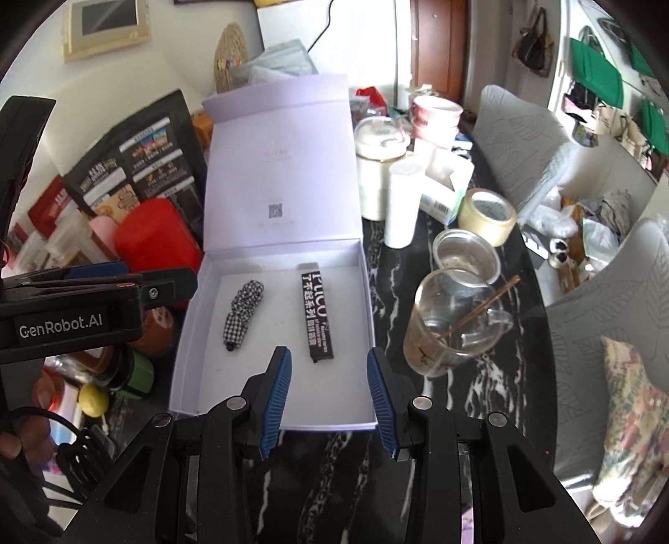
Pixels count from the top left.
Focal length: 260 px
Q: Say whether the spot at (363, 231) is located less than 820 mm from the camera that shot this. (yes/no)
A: Yes
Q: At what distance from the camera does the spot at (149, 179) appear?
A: 288 mm
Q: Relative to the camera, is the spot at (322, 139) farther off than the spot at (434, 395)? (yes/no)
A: Yes
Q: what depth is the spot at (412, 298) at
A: 336 mm
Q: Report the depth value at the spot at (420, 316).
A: 203 mm
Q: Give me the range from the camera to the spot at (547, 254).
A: 1083 mm
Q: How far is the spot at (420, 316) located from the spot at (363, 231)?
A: 239 mm
